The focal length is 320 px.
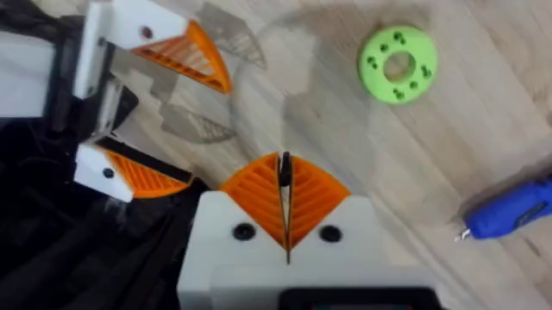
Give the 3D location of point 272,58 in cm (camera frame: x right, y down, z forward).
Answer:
(-1.0, -11.7, 40.0)

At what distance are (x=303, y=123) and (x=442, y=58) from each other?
189mm

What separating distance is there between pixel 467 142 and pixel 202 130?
362mm

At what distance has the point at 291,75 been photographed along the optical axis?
40.6 centimetres

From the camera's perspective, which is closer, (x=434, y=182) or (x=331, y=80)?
(x=331, y=80)

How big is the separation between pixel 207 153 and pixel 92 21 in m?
0.264

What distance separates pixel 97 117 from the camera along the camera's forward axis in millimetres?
275

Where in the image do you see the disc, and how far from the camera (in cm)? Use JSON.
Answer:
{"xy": [397, 64], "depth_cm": 38.9}

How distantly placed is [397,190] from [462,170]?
91 millimetres

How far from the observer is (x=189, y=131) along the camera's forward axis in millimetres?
447

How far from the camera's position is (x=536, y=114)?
40.2 cm

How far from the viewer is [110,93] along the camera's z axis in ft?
0.932

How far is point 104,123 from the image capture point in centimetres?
29.0

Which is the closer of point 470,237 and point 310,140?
point 310,140

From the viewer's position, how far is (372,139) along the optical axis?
0.430 meters

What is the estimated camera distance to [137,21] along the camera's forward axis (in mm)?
223

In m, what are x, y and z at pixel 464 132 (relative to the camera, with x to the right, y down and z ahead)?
(0.244, -0.024, 0.417)

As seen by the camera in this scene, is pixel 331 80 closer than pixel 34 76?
No
